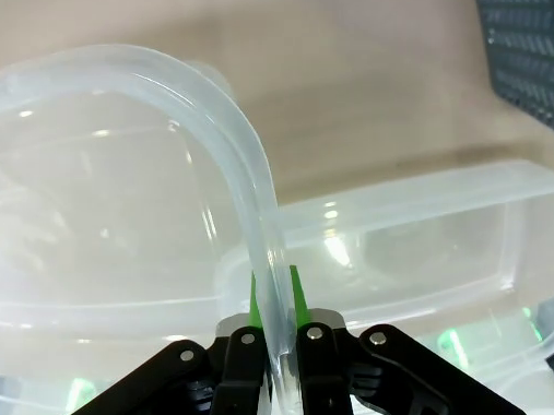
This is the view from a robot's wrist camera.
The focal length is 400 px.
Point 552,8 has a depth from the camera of 178 millimetres.
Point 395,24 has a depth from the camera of 287 millimetres.
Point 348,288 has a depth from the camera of 398 millimetres.
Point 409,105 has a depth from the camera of 317 millimetres.
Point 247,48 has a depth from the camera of 295 millimetres.
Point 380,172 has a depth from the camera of 343 millimetres.
